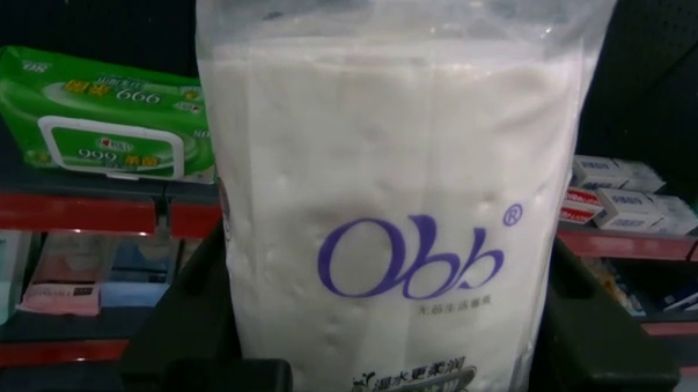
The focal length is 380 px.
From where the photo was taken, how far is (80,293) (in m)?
0.657

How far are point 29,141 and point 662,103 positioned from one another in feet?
3.181

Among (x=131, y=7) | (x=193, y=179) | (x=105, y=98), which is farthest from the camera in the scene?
(x=131, y=7)

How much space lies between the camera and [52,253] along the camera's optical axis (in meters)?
0.669

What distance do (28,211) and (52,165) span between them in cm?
4.9

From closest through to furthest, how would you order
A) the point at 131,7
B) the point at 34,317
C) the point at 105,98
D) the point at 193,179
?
1. the point at 105,98
2. the point at 193,179
3. the point at 131,7
4. the point at 34,317

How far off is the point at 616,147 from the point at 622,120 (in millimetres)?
52

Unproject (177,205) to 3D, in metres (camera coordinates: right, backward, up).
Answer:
(-0.182, -0.399, -0.010)

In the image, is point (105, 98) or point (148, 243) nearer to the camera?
point (105, 98)

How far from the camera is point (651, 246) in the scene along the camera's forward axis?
66.2 centimetres

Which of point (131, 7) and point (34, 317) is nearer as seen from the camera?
point (131, 7)

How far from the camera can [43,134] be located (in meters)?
0.328

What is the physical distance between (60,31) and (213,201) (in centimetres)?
34.3

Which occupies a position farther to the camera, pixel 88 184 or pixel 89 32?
pixel 89 32

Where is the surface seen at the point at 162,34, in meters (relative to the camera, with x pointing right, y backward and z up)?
(-0.263, -0.529, 0.229)

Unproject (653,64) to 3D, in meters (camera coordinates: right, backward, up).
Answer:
(0.542, -0.680, 0.236)

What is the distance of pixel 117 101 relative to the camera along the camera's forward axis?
33.2cm

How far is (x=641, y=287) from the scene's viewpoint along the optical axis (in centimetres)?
114.0

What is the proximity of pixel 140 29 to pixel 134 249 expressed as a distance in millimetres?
411

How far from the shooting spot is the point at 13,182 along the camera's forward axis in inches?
14.08

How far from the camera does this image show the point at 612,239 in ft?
2.061

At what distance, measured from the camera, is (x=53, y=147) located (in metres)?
0.342

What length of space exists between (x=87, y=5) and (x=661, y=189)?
0.992 m
